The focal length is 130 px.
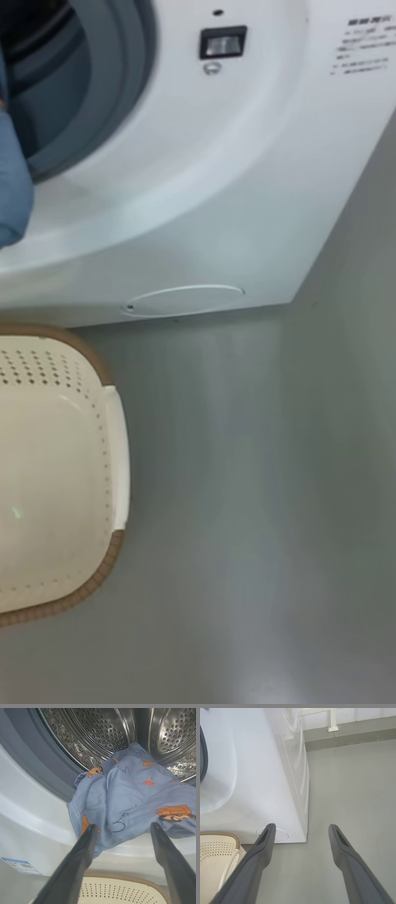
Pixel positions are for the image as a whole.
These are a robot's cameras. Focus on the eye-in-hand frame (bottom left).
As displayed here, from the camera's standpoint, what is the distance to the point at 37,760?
15.5 centimetres

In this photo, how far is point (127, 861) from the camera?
0.261 meters

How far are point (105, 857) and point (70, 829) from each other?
88 mm

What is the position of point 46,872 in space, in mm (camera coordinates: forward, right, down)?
(366, -124, 165)

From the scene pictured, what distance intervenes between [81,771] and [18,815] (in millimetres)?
105

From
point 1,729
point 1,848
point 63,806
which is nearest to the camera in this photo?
point 1,729

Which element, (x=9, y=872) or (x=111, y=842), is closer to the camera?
(x=111, y=842)

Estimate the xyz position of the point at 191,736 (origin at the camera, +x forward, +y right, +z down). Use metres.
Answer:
(0.362, 0.291, -0.221)

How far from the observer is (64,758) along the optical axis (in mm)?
194

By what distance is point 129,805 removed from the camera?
14.4 centimetres

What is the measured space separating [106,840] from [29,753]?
119mm

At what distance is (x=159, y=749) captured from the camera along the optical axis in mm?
410

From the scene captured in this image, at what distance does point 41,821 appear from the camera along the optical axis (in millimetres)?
223

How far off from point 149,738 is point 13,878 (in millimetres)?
576

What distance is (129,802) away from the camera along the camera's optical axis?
0.476ft

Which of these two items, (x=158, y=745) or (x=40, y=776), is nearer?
(x=40, y=776)

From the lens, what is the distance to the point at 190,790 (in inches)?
5.43

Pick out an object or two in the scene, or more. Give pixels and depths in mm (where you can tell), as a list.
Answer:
- steel drum [106,726]
- grey gasket [44,770]: 163 mm
